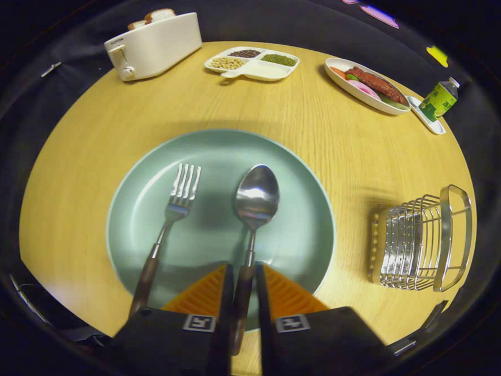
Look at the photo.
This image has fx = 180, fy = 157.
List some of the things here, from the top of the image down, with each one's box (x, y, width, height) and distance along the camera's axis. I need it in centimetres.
white divided dish: [204, 46, 96, 35]; 23.9 cm
light green plate: [106, 129, 229, 179]; 15.6 cm
silver fork: [129, 163, 72, 154]; 16.8 cm

